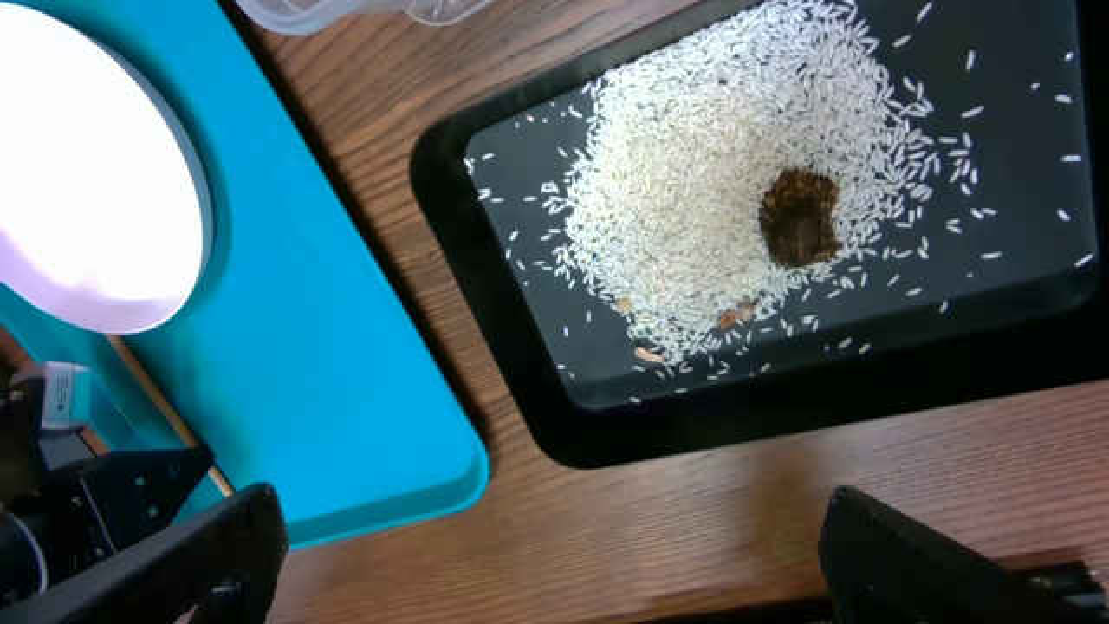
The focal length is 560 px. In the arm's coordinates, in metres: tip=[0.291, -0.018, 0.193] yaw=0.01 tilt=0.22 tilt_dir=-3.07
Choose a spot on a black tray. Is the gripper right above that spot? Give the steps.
Black tray: pixel (992, 349)
Spot straight below the gripper: (642, 211)
Gap right in the image ≈ 0.162 m
Gap up in the image ≈ -0.053 m
Image right, in the arm's axes = (cos(yaw), sin(yaw)) = (cos(0.01), sin(0.01)) = (1.000, 0.010)
Image up, in the arm's axes = (-sin(yaw), cos(yaw)) = (-0.010, 1.000)
Move = gap right × image right + gap up × image up = 0.162 × (1.000, 0.010) + (-0.053) × (-0.010, 1.000) = (0.163, -0.051) m
New position = tip + move = (0.291, -0.018) + (0.163, -0.051) = (0.454, -0.069) m
Distance to move = √(0.163² + (-0.051)²) = 0.171 m
Lined up (within 0.02 m)? 0.171 ≥ 0.02, so no
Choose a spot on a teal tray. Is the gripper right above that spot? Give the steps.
Teal tray: pixel (290, 363)
Spot straight below the gripper: (642, 211)
Gap right in the image ≈ -0.221 m
Gap up in the image ≈ -0.117 m
Image right, in the arm's axes = (cos(yaw), sin(yaw)) = (cos(0.01), sin(0.01)) = (1.000, 0.010)
Image up, in the arm's axes = (-sin(yaw), cos(yaw)) = (-0.010, 1.000)
Move = gap right × image right + gap up × image up = -0.221 × (1.000, 0.010) + (-0.117) × (-0.010, 1.000) = (-0.220, -0.119) m
New position = tip + move = (0.291, -0.018) + (-0.220, -0.119) = (0.071, -0.137) m
Distance to move = √((-0.220)² + (-0.119)²) = 0.250 m
Lined up (within 0.02 m)? 0.250 ≥ 0.02, so no
